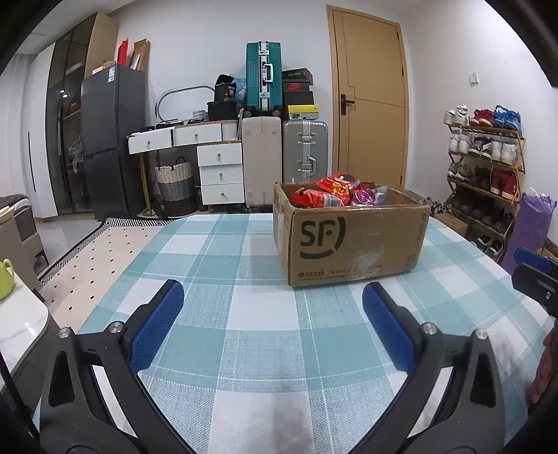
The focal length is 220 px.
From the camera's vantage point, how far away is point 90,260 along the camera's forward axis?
1.191 metres

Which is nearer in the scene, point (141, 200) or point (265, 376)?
point (265, 376)

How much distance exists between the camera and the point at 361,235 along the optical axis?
247 mm

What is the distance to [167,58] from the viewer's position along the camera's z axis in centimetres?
174.7

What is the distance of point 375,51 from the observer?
5.850 feet

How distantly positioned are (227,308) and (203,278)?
0.250 feet

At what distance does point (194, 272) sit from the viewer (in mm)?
315

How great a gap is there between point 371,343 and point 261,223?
364 millimetres

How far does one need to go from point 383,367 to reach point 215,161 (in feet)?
5.912

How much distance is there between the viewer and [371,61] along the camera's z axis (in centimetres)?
183.3

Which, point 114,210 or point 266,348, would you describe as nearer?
point 266,348

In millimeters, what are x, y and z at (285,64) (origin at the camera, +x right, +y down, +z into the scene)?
(149, -1688, 1858)

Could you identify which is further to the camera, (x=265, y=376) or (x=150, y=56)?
(x=150, y=56)

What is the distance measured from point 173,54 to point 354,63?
211.5 centimetres

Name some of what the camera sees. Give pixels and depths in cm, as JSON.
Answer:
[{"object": "wooden door", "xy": [369, 115], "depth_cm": 207.1}, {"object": "cardboard box", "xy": [352, 240], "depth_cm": 24.9}, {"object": "snack bags", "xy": [336, 191], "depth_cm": 33.3}]

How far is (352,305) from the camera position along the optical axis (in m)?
0.247

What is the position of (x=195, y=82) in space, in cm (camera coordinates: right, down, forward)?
(-83.9, -152.4, 188.4)

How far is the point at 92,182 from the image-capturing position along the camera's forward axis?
5.958 ft
